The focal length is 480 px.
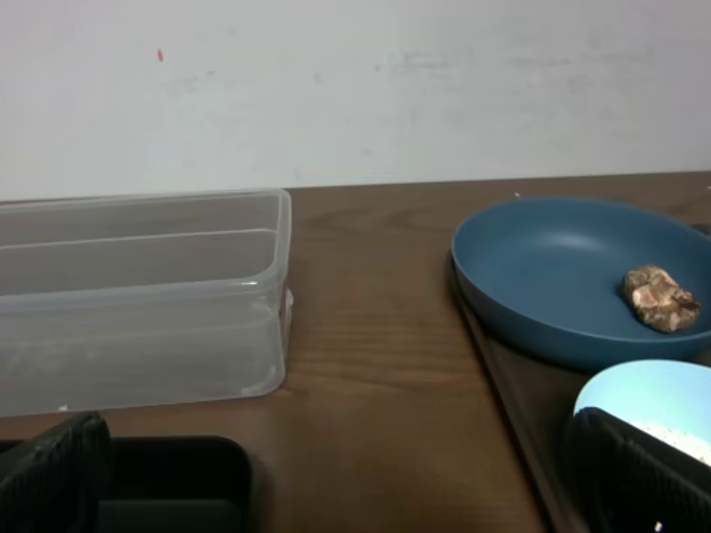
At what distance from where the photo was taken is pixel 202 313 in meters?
0.269

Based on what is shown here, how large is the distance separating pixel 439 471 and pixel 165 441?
14.8 centimetres

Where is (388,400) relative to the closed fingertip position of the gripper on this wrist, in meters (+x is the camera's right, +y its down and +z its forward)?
(0.025, 0.052, 0.215)

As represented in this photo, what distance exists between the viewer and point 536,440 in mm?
279

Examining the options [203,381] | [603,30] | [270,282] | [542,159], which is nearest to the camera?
[270,282]

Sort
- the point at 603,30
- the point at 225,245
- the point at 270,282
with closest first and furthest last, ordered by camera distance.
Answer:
the point at 270,282 → the point at 225,245 → the point at 603,30

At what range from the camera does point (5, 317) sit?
253 mm

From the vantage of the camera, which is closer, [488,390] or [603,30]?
[488,390]

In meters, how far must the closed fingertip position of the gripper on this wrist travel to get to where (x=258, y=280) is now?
0.175

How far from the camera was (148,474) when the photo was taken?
0.251 metres

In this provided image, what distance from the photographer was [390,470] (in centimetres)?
26.8

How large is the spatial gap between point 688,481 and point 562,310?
327mm

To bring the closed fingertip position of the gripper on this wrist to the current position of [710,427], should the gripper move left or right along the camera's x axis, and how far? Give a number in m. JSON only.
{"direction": "right", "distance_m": 0.190}

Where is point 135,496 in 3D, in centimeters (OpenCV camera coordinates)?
(-12.0, 12.6, 25.6)

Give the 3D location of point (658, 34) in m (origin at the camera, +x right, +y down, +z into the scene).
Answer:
(0.329, -0.252, 0.529)

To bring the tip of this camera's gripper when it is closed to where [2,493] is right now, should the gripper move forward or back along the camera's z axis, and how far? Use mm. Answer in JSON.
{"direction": "back", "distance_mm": 31}

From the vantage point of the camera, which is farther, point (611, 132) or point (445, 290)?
point (611, 132)

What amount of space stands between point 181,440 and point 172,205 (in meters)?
0.183

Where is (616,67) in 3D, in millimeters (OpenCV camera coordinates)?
(293, -224, 545)

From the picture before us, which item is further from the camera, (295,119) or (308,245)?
(295,119)

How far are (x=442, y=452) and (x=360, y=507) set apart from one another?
0.188 feet

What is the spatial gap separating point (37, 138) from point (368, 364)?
1.661ft

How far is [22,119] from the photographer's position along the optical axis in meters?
0.552

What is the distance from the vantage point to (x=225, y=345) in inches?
11.29

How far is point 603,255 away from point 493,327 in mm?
148

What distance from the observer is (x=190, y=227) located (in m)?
0.367

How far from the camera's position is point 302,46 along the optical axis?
0.522 metres
